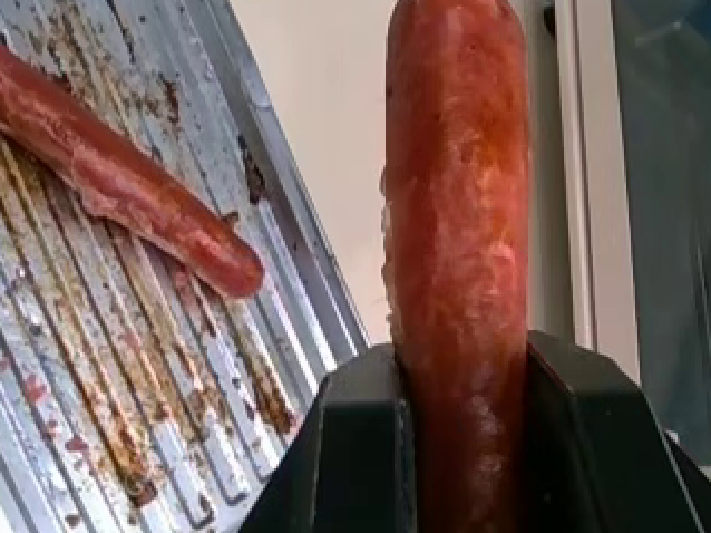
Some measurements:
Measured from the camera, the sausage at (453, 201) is 3.5 inches away.
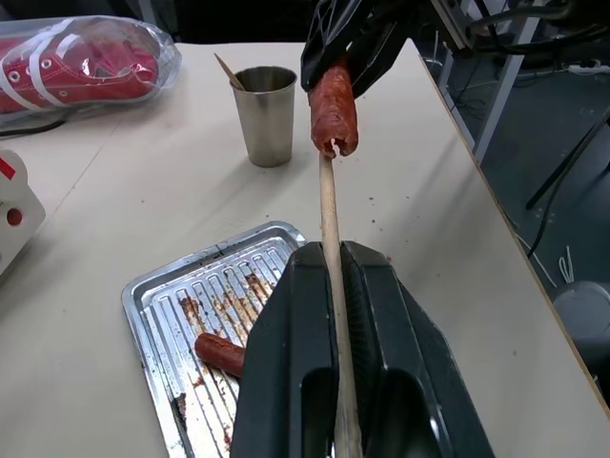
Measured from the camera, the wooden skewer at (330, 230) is 4.0 inches away.
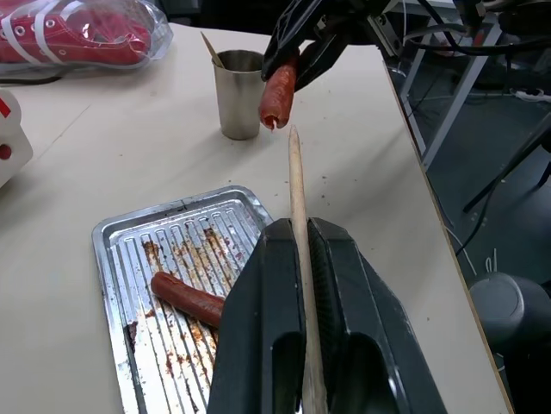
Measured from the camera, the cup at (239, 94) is 14.2 inches away.
